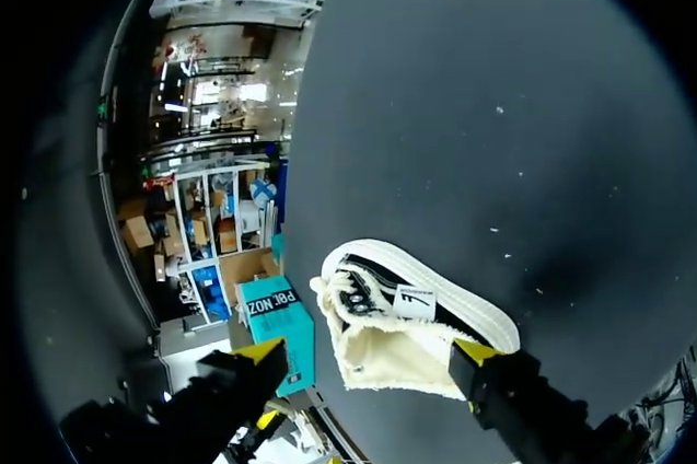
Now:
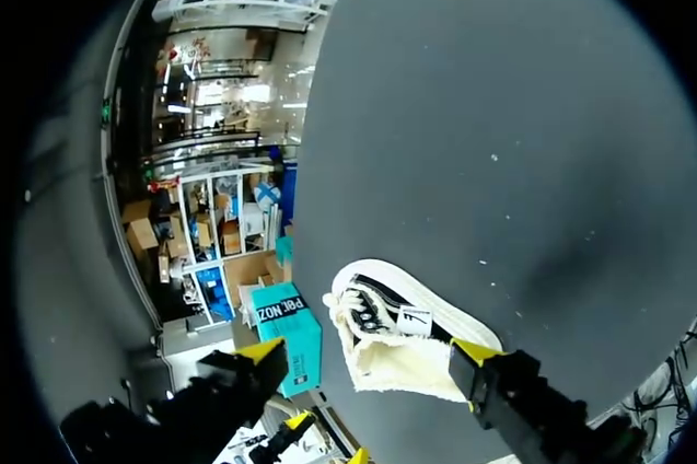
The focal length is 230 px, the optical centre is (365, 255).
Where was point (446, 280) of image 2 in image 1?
[450, 256]
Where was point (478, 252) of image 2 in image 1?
[487, 219]
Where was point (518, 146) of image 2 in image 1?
[523, 99]
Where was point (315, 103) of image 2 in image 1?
[308, 85]
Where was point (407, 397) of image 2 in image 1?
[407, 396]
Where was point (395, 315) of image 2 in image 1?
[391, 297]
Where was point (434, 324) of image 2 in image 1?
[439, 306]
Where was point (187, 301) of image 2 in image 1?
[184, 300]
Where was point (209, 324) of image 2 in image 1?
[206, 324]
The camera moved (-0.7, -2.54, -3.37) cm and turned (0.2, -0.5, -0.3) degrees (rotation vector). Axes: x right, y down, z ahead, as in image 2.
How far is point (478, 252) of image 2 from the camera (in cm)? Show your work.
Same point in image 1: (487, 219)
Lens distortion: too large to triangulate
Depth ≈ 20.1 cm
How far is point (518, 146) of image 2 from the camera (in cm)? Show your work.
Same point in image 1: (523, 99)
Lens distortion: too large to triangulate
Depth ≈ 14.5 cm
